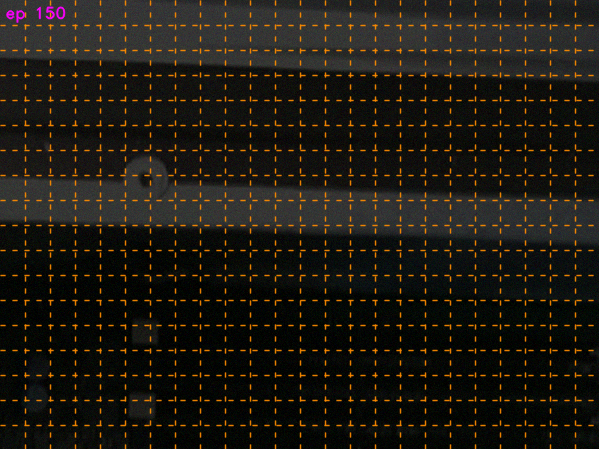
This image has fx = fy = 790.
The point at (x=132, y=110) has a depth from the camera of 8.8 centimetres.
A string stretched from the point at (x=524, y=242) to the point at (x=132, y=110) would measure 4.7 centimetres.
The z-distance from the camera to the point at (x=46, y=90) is 8.7 centimetres.
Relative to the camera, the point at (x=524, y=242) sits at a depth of 9.5 centimetres.
